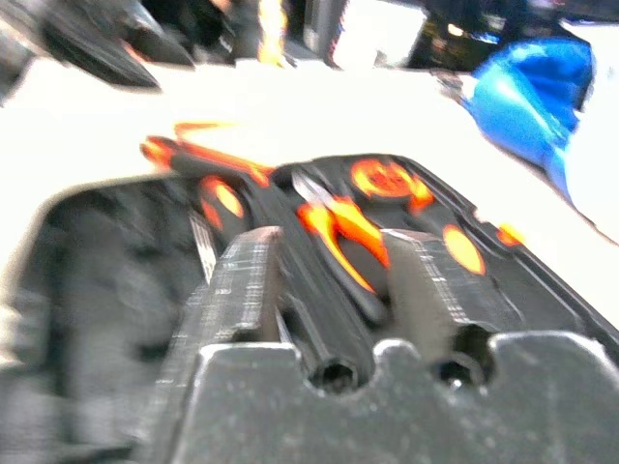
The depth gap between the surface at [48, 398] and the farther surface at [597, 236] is 174 mm.
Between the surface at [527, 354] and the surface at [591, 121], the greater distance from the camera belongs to the surface at [591, 121].
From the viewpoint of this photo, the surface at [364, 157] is 328 mm away.
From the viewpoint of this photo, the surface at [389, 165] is 323 mm away.
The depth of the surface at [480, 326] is 62 mm.
